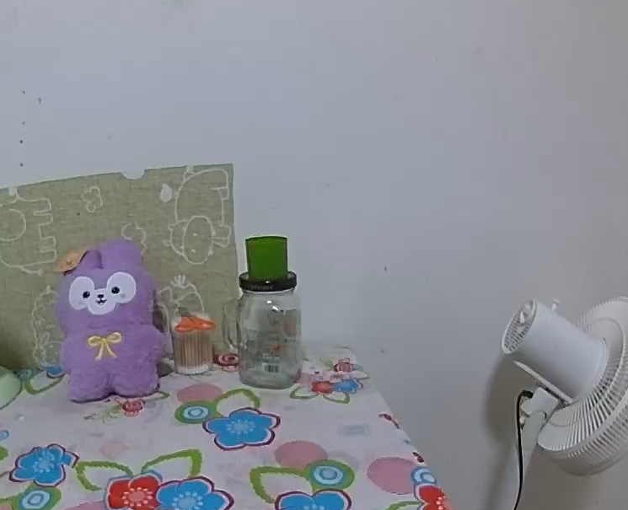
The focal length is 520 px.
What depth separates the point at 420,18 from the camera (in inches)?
29.79

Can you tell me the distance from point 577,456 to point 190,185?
26.80 inches

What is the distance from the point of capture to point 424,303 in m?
0.83

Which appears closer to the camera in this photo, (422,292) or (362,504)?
(362,504)

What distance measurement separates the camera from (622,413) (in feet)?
1.99

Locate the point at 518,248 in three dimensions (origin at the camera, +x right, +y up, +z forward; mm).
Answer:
(354, 29, 854)

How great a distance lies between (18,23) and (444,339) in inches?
32.63

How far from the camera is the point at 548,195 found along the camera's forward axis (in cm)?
85.1

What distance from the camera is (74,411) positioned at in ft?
1.87

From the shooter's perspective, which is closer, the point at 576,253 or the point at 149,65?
the point at 149,65

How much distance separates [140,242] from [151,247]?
18mm

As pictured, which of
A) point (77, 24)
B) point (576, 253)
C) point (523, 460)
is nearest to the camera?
point (77, 24)

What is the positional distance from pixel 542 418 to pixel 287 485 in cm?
49.8

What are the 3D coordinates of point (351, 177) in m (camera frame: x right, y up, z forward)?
(0.058, 0.117, 0.775)

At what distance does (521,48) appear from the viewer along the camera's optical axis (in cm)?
79.8

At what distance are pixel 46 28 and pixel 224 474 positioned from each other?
654mm

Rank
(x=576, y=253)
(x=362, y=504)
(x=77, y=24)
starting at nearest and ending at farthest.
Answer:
1. (x=362, y=504)
2. (x=77, y=24)
3. (x=576, y=253)

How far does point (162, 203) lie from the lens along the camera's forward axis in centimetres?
72.4

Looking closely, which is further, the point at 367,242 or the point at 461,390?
the point at 461,390

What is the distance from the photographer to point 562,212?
2.825ft

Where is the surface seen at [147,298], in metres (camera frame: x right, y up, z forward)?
(-0.219, -0.055, 0.660)

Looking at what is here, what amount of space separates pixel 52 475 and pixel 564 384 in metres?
0.70

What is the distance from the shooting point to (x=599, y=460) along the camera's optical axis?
0.63 meters
